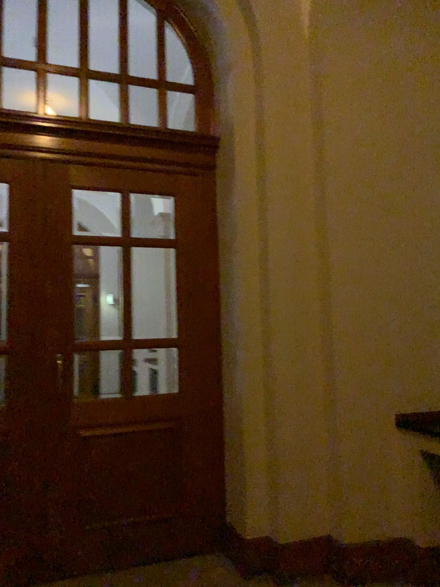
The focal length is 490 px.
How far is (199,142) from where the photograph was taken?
3.45 metres

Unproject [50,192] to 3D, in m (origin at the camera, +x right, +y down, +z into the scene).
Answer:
(-1.09, -0.61, 3.15)

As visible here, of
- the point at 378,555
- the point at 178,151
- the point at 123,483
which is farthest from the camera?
the point at 178,151

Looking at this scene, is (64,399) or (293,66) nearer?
(64,399)

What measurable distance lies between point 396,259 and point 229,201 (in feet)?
3.79

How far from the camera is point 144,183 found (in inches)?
133

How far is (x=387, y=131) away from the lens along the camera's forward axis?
3219mm

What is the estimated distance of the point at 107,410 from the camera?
10.4 feet

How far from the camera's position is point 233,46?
323 centimetres

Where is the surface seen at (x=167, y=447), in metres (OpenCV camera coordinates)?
(-0.35, 1.07, 3.28)

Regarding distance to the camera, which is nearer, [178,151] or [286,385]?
[286,385]

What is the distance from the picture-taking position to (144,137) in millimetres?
3334

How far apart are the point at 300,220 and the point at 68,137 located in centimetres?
160

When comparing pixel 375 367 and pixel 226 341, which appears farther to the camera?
pixel 226 341

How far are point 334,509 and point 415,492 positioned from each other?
48 centimetres

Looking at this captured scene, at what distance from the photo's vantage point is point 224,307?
11.0ft

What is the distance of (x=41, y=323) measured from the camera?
3.06m

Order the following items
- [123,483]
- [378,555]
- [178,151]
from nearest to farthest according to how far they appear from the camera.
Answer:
[378,555] → [123,483] → [178,151]

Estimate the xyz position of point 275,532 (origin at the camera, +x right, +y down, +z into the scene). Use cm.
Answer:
(34, 149, 298)

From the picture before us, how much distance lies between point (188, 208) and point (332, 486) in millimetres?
2046

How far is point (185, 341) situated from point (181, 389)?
33cm

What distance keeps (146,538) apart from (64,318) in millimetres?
1525

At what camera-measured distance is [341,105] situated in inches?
125
